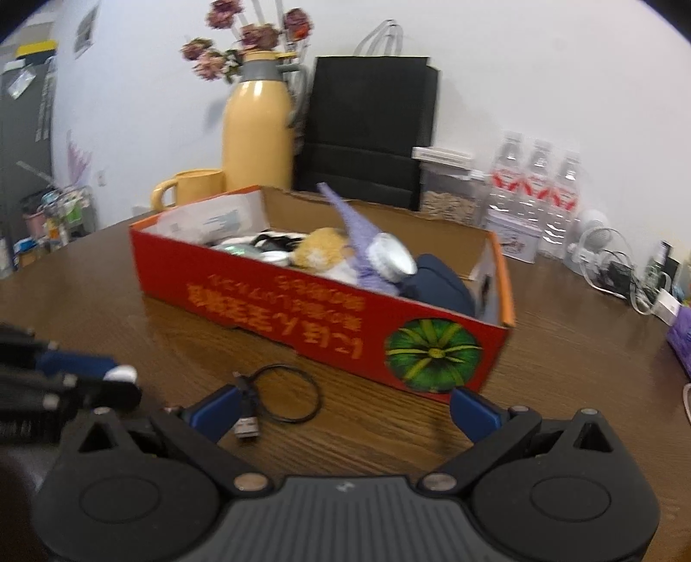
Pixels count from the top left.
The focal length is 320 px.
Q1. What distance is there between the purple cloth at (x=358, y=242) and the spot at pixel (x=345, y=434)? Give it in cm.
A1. Around 14.8 centimeters.

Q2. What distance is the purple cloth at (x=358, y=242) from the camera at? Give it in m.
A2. Close to 0.254 meters.

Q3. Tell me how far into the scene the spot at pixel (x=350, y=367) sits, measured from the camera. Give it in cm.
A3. About 21.9 centimeters from the camera.

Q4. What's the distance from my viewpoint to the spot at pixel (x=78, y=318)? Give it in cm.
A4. It's roughly 23.5 centimeters from the lens.

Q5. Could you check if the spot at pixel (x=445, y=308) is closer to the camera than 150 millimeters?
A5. Nope

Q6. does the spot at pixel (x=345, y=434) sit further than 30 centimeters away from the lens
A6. Nope

